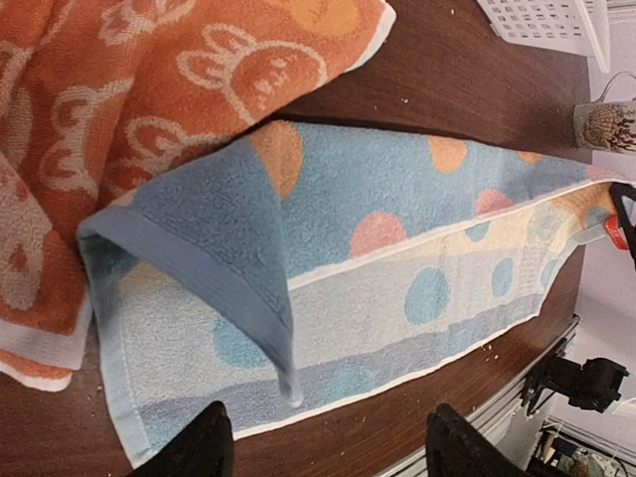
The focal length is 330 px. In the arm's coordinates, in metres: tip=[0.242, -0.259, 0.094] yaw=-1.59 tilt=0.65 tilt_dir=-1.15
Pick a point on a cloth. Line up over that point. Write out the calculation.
Cloth: at (407, 247)
Where the gripper would land: (236, 332)
Error right in the picture ≈ 0.114 m
Error up in the picture ≈ 0.033 m
Picture right, in the arm's axes = (cos(yaw), sin(yaw)) = (cos(-1.59), sin(-1.59)) = (-0.019, -1.000)
Picture up, in the arm's axes = (-sin(yaw), cos(yaw)) = (1.000, -0.019)
Move = error right × picture right + error up × picture up = 0.114 × (-0.019, -1.000) + 0.033 × (1.000, -0.019) = (0.031, -0.115) m
Goal = tip + move = (0.242, -0.259) + (0.031, -0.115) = (0.273, -0.374) m
Length of the move = √(0.031² + (-0.115)²) = 0.119 m
Lined up before moving (within 0.02 m)? 0.119 ≥ 0.02, so no
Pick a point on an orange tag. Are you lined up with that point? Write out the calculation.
Orange tag: at (614, 234)
Where the gripper would land: (236, 332)
Error right in the picture ≈ 0.351 m
Error up in the picture ≈ 0.042 m
Picture right, in the arm's axes = (cos(yaw), sin(yaw)) = (cos(-1.59), sin(-1.59)) = (-0.019, -1.000)
Picture up, in the arm's axes = (-sin(yaw), cos(yaw)) = (1.000, -0.019)
Move = error right × picture right + error up × picture up = 0.351 × (-0.019, -1.000) + 0.042 × (1.000, -0.019) = (0.035, -0.352) m
Goal = tip + move = (0.242, -0.259) + (0.035, -0.352) = (0.277, -0.611) m
Length of the move = √(0.035² + (-0.352)²) = 0.354 m
Lined up (within 0.02 m)? 0.354 ≥ 0.02, so no
